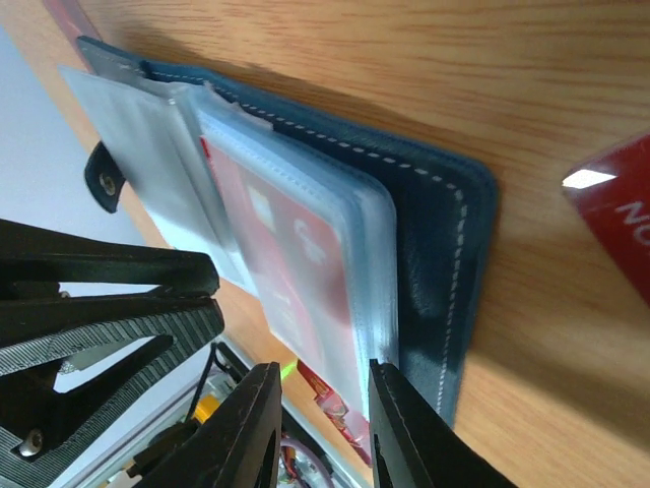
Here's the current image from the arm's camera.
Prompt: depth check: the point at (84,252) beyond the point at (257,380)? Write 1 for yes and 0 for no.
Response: 1

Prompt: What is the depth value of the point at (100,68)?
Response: Depth: 0.142 m.

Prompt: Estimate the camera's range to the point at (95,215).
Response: Looks like 0.550 m.

